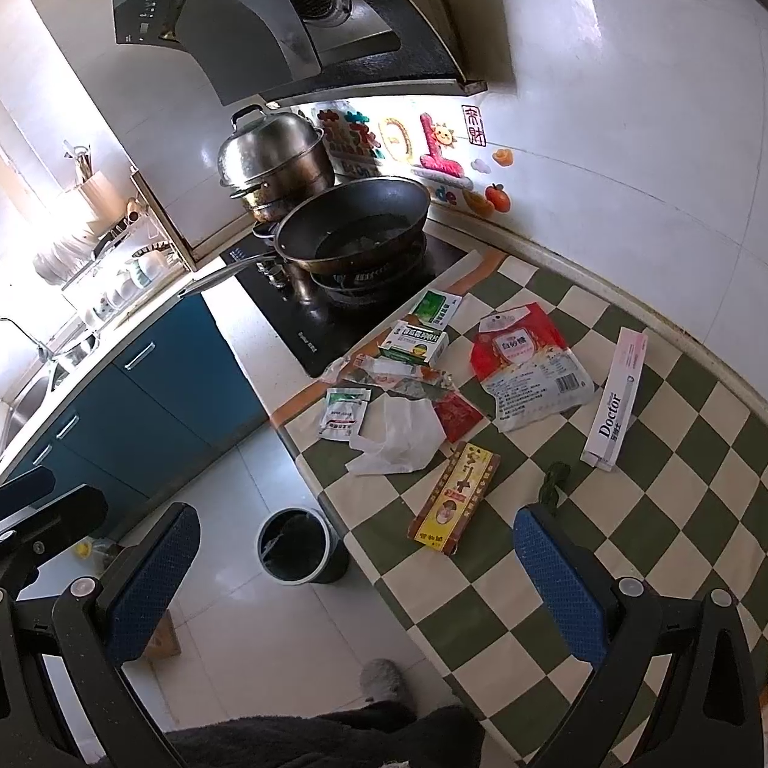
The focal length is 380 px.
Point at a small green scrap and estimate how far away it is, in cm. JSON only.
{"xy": [553, 483], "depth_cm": 40.3}
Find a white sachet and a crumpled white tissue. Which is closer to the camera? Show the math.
White sachet: at (344, 414), depth ~ 58.1 cm
Crumpled white tissue: at (398, 435), depth ~ 48.8 cm
Comparison: 48.8 < 58.1
Closer to the camera: crumpled white tissue
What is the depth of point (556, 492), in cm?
40.0
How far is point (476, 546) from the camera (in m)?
0.41
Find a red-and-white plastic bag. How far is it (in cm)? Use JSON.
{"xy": [527, 364], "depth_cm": 51.6}
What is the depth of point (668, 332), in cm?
42.7
